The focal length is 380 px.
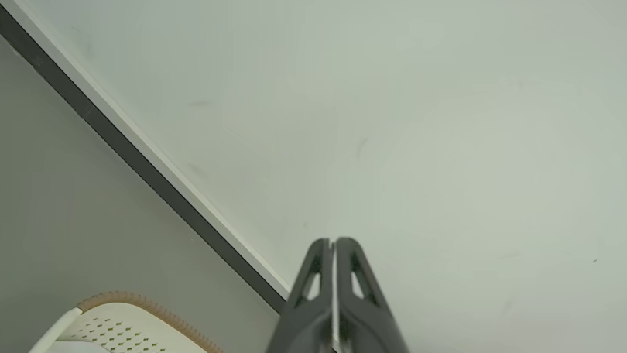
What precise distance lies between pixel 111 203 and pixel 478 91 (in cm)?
59.3

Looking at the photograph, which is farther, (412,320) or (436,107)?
(412,320)

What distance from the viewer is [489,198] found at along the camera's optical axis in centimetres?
61.0

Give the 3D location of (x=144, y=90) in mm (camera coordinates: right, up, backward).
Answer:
(-271, 136, -629)

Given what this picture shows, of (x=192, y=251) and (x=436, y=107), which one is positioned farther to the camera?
(x=192, y=251)

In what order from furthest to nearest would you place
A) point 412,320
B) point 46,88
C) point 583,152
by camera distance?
point 412,320
point 46,88
point 583,152

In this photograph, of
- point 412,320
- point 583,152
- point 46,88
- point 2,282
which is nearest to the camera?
point 2,282

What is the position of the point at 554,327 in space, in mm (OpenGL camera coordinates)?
(481, -300, -700)

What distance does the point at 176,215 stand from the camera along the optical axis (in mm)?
719

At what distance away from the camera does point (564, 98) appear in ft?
1.728

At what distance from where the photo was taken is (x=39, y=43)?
2.000 feet

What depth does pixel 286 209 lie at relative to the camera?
2.251ft

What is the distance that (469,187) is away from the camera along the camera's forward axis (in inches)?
23.93

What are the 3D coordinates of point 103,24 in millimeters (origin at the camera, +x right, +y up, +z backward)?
(-314, 227, -592)

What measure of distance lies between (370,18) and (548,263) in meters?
0.514

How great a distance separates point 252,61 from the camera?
1.904ft

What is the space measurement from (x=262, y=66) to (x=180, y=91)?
14.4 centimetres

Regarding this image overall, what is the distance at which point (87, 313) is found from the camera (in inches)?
14.29

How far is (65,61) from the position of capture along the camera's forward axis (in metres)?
0.618

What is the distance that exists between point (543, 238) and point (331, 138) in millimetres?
400

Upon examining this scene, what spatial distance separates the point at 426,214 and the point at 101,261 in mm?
520

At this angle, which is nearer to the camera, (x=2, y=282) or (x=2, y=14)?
(x=2, y=282)

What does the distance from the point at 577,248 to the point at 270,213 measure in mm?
542
